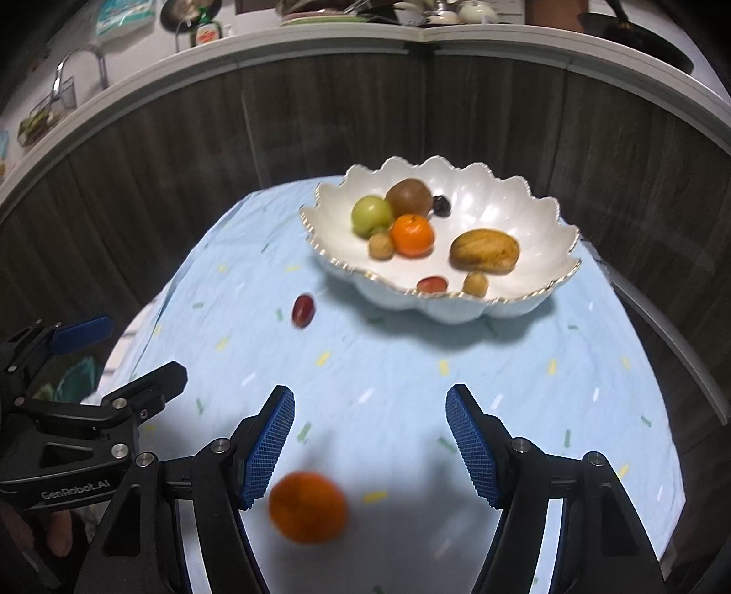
**Question:** Estimate the extra distance from the camera to point 268,223 compared with point 571,441.
**Answer:** about 21.7 cm

**Question:** Give me the range from the camera to point 500,145.
**Answer:** about 45.3 cm

**Question:** Check: point 471,85 nearer than 26 cm to camera?
**Answer:** no

**Question:** Quick check: how far is point 500,145 from point 374,84?
**Answer:** about 31.3 cm

**Question:** Estimate the camera's range to point 359,469.
**Answer:** about 15.9 cm

**Question:** Tell me: point 476,397 or point 374,84, which is nearer the camera?
**Answer:** point 476,397

**Question:** Distance between point 476,397 and point 268,223 please
**Answer:** about 34.3 cm

